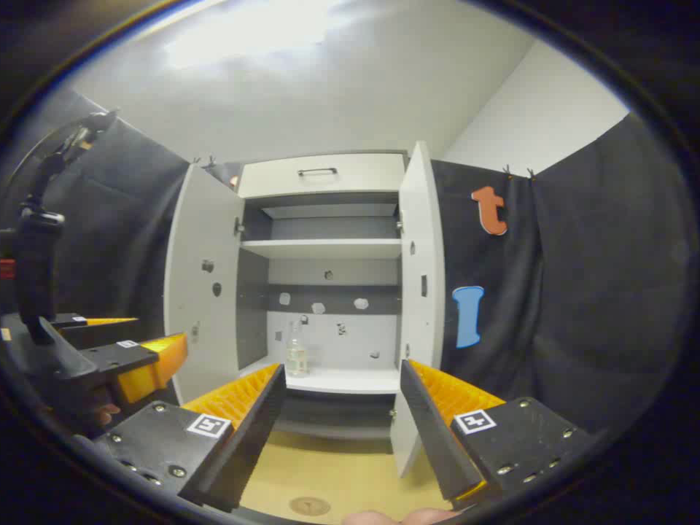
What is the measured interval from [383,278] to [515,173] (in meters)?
1.225

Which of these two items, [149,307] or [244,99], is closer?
[149,307]

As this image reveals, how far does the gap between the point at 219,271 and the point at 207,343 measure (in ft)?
0.645

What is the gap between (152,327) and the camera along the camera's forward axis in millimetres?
656

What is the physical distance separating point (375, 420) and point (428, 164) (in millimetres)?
900

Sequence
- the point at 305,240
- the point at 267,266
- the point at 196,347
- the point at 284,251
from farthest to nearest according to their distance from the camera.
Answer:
the point at 267,266 → the point at 284,251 → the point at 305,240 → the point at 196,347

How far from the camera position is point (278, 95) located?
159.5 cm

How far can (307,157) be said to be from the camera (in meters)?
0.667

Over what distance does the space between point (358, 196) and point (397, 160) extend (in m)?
0.184

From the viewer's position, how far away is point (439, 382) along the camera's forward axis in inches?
4.39

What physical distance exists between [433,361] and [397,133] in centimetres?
253.8

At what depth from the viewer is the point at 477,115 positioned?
159.3 centimetres

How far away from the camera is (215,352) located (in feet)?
1.497

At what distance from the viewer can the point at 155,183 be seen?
647 millimetres

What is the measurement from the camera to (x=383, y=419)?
66.7 centimetres

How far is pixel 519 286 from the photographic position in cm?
90.0

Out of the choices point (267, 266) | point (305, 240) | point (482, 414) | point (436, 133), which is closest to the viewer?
point (482, 414)

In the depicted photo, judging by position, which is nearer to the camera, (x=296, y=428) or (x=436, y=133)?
(x=296, y=428)

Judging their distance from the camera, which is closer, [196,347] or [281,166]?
[196,347]

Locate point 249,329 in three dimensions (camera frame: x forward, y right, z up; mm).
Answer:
(682, -324, -248)

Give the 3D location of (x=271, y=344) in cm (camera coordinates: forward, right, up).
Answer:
(81.5, -30.0, -35.8)

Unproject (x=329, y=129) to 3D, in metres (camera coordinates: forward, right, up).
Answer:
(2.093, -0.193, 1.589)

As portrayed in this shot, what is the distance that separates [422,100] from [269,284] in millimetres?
2220
